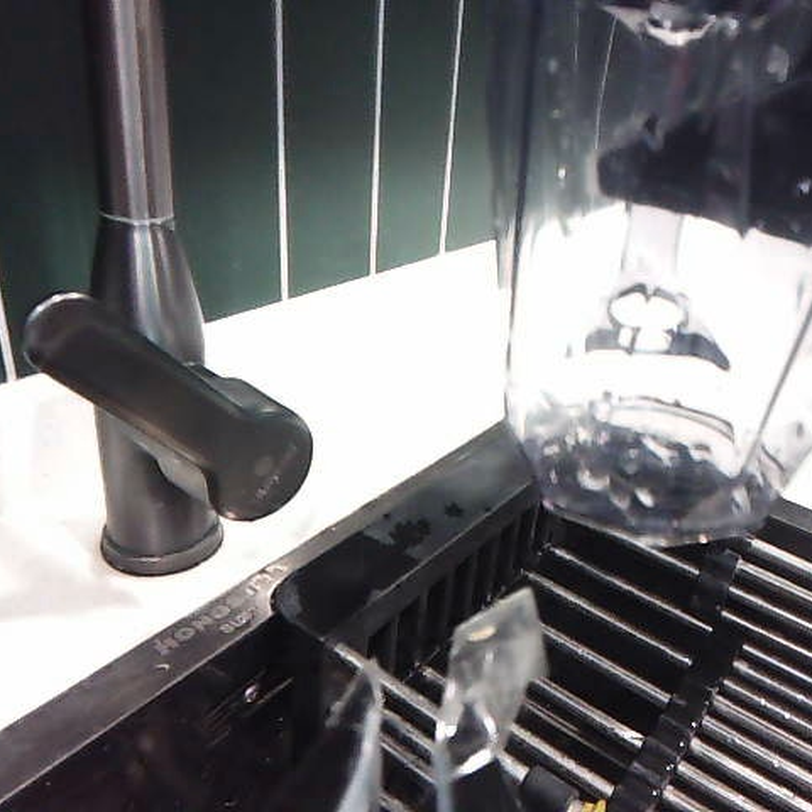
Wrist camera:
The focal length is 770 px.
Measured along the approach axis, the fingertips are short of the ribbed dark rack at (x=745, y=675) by 214mm.
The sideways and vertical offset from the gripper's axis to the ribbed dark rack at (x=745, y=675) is 139mm right and 230mm down.
